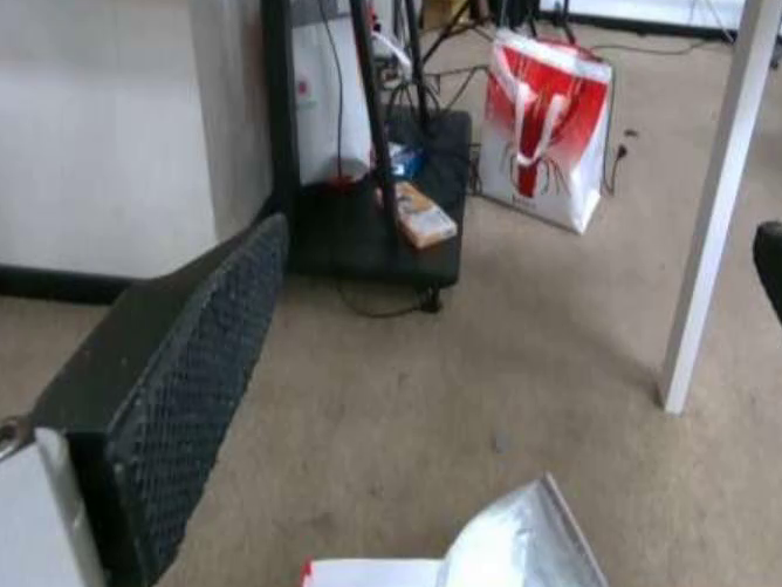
distance camera the bag near 544,135
Give it in feet. Just the number.
4.1

What's the minimum gripper opening that fits around the bag near 544,135 (feet)? Just the number.
0.9

